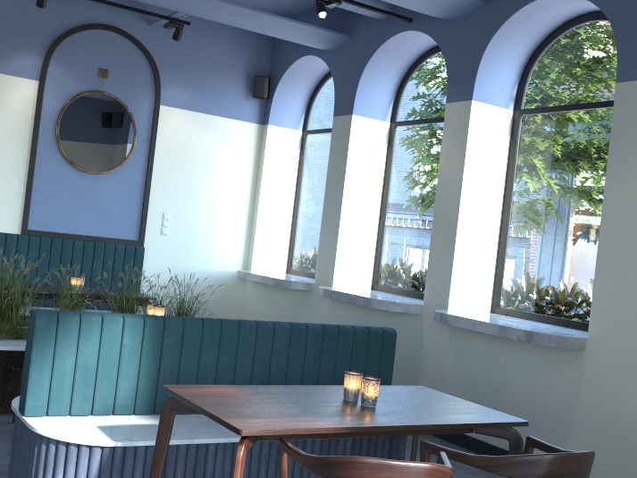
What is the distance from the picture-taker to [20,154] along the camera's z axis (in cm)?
761

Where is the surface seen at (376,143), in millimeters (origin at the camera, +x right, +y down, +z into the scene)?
(571, -947, 7892)

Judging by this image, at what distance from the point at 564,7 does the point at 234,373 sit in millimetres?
3825

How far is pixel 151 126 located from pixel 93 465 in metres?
5.45

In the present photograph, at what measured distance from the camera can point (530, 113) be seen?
21.4ft

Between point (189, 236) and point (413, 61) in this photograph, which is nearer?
point (413, 61)

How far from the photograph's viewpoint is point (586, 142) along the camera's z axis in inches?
239

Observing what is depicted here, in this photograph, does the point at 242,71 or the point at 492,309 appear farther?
the point at 242,71

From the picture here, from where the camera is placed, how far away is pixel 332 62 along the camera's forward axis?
8.07m

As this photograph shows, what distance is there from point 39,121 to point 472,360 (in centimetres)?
470

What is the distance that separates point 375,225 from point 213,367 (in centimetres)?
403

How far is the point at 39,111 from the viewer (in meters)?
7.66

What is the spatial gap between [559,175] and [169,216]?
13.7 feet

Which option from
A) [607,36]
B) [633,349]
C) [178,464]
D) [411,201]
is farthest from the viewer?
[411,201]

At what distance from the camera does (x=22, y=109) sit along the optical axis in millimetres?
7592

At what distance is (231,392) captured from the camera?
332 centimetres

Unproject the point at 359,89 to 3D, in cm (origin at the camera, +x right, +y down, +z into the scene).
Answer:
(39, -144, 770)

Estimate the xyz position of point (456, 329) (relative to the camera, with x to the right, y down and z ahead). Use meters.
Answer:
(1.07, 0.70, 6.30)

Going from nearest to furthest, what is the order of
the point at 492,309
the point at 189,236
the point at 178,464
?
the point at 178,464
the point at 492,309
the point at 189,236

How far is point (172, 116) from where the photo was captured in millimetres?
8487

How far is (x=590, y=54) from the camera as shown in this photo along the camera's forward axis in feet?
20.1

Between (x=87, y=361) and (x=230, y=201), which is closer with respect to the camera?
(x=87, y=361)

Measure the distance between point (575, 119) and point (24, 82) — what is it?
5077 mm
